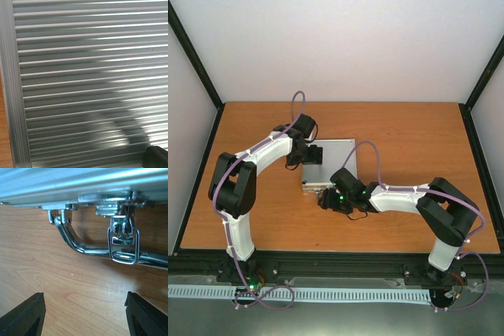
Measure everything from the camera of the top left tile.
point (101, 131) to the ribbed lid @ (114, 59) dist (metres): 0.035
the ribbed lid @ (114, 59) distance from lens (metres): 0.089
point (101, 131) distance from viewpoint (metres): 0.095
point (148, 95) z distance from camera (metres): 0.097
